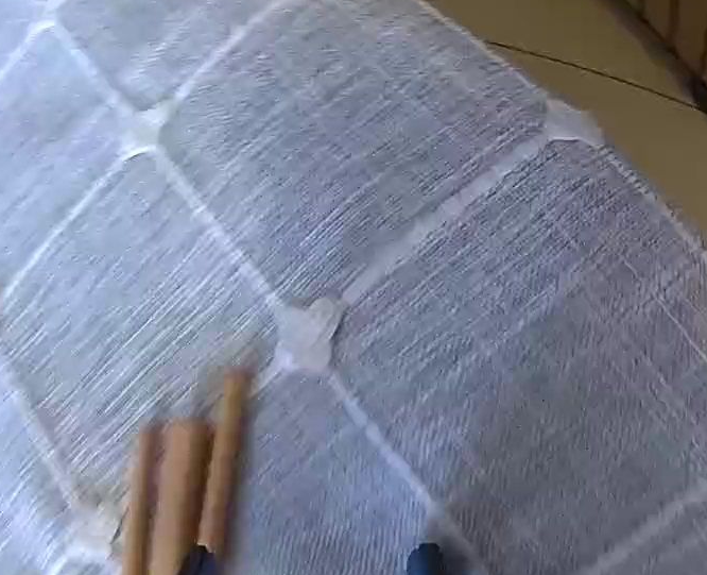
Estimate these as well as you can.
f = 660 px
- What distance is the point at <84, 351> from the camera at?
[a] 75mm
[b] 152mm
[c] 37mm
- b
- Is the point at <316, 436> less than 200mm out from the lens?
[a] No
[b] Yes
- b
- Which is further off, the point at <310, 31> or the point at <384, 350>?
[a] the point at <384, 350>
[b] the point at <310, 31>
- b
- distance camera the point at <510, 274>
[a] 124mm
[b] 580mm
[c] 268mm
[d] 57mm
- a
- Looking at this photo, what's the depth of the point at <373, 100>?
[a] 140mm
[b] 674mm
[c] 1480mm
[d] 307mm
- a
